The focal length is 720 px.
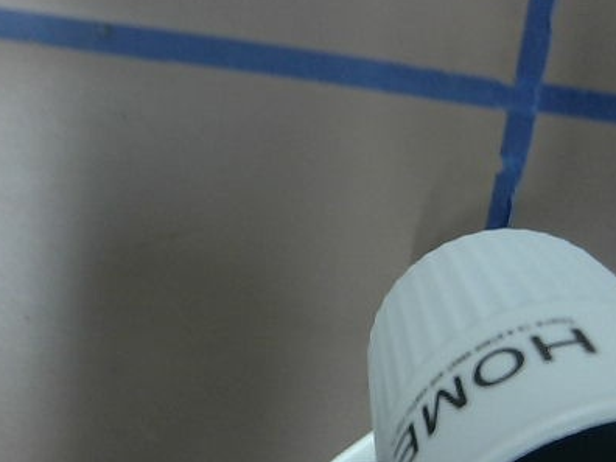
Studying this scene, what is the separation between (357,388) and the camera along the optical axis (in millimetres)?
251

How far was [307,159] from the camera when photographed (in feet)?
0.777

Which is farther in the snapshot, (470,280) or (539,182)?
(539,182)

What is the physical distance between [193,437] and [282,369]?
0.131 ft

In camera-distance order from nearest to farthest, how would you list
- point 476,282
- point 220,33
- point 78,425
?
point 476,282, point 220,33, point 78,425

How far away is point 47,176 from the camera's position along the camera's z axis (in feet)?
0.775

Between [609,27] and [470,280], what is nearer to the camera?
[470,280]

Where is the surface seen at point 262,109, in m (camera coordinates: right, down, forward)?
(-0.015, -0.039, 0.234)

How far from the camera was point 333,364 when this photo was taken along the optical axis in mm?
250

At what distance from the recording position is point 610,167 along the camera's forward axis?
240 millimetres

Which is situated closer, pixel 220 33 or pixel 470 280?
pixel 470 280

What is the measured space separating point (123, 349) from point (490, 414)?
151 mm

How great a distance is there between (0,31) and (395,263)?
14.5cm

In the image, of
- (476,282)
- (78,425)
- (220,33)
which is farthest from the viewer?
(78,425)

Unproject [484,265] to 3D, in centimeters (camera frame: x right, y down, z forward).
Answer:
(4.5, 0.9, 18.3)

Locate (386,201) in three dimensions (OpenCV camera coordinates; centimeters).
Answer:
(2.6, -1.0, 24.0)

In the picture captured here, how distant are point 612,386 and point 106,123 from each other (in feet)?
0.563

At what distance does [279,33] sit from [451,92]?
0.059 meters

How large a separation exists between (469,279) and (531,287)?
0.018m

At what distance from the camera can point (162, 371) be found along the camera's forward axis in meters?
0.248

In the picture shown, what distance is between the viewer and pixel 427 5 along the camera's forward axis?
0.230 meters

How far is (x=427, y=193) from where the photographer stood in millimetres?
240

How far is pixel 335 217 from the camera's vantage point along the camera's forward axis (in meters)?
0.240
